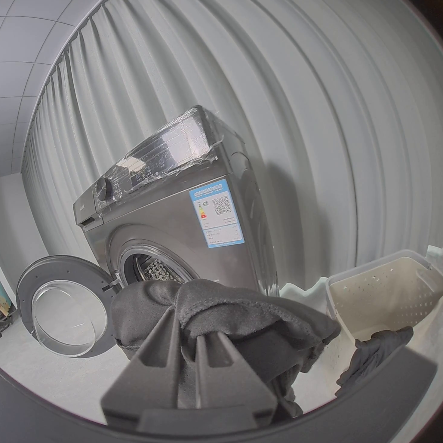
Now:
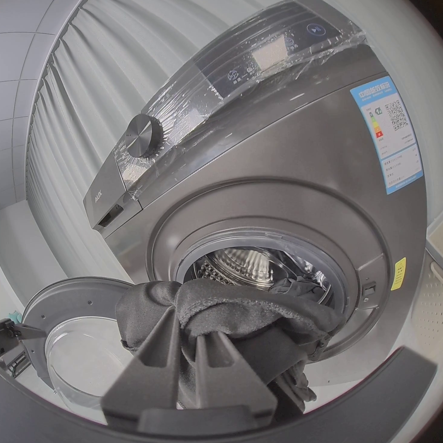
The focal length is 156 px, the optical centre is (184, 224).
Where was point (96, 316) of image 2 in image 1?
[69, 281]
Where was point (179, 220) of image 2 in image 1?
[121, 233]
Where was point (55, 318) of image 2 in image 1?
[41, 280]
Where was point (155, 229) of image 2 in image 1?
[110, 235]
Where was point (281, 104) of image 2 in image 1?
[157, 194]
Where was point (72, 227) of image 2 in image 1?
[60, 209]
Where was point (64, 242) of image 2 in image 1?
[51, 221]
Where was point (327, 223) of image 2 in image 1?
[182, 254]
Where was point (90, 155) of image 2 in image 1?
[86, 151]
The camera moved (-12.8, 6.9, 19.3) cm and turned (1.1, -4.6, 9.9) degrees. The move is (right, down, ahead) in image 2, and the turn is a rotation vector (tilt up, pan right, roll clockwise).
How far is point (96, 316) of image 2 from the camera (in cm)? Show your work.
Match in image 1: (69, 281)
Lens distortion: too large to triangulate
Depth by eye ≈ 28.6 cm
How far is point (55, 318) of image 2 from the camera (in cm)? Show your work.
Match in image 1: (41, 280)
Lens distortion: too large to triangulate
Depth by eye ≈ 25.4 cm
